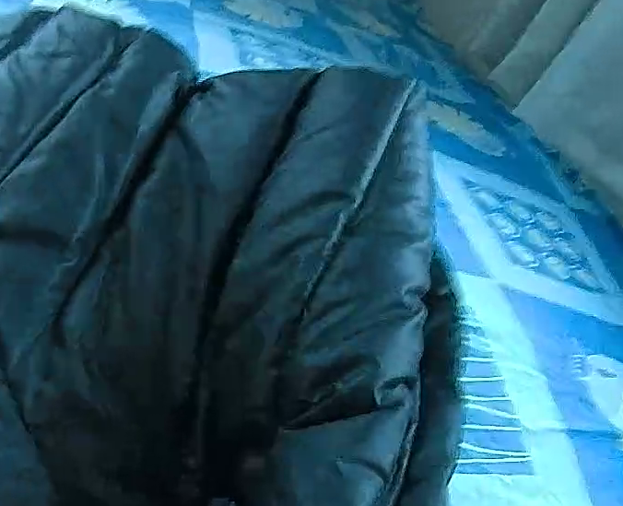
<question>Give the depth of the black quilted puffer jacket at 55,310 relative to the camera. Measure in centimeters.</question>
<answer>13.5 centimeters</answer>
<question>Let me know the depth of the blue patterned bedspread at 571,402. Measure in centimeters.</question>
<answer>35.2 centimeters</answer>
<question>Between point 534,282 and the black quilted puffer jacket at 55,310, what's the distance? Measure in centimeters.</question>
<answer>41.1 centimeters</answer>
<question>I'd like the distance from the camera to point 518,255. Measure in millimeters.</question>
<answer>480 millimeters</answer>
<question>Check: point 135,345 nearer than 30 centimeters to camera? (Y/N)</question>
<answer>Y</answer>
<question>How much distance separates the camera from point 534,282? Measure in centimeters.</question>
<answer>45.8 centimeters</answer>
